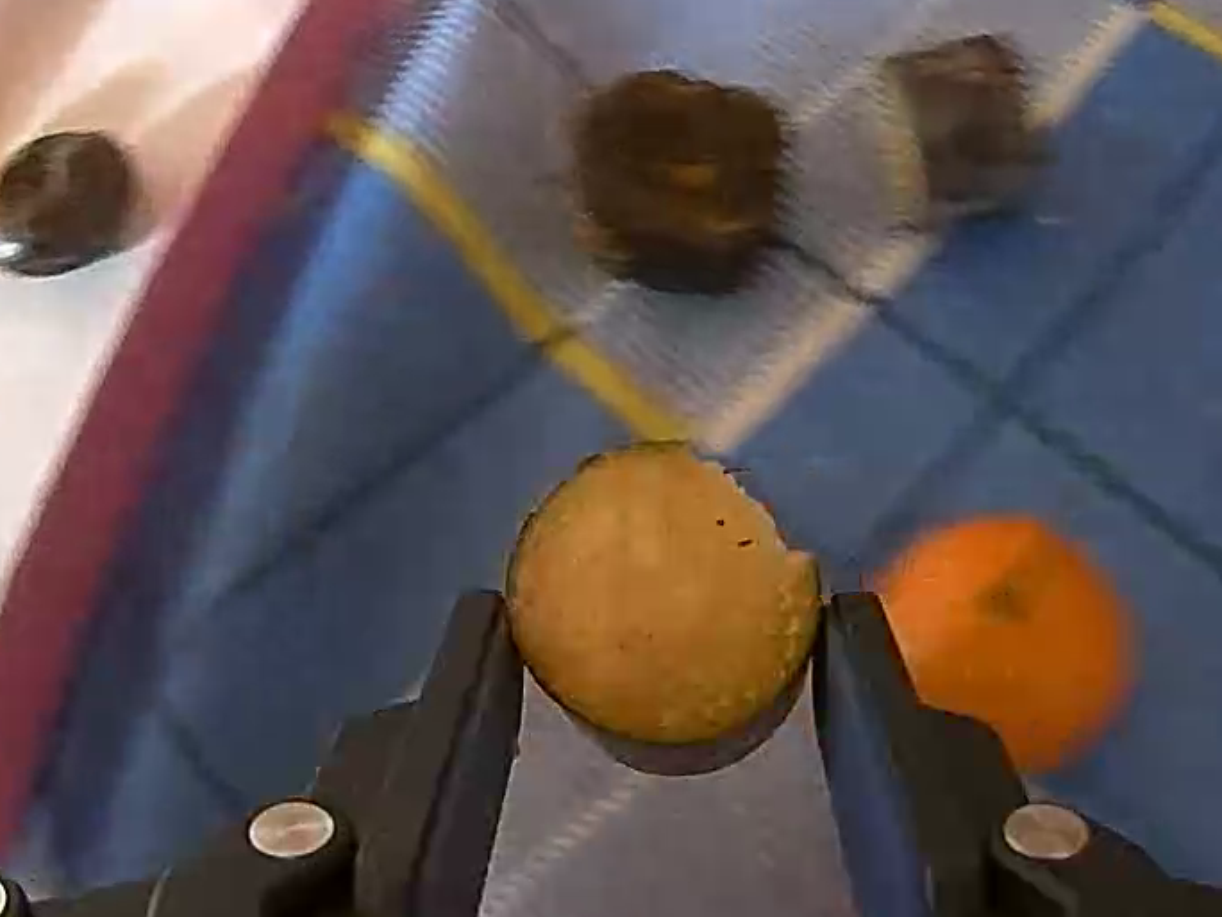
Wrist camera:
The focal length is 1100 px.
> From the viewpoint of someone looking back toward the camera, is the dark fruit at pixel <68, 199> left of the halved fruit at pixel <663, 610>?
no
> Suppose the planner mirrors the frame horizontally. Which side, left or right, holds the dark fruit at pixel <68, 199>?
right
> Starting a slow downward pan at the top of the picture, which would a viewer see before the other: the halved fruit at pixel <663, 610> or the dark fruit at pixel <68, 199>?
the dark fruit
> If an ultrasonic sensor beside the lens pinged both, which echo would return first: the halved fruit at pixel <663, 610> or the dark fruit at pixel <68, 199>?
the halved fruit
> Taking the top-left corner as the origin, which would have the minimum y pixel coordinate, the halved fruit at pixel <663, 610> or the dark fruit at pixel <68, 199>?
the dark fruit
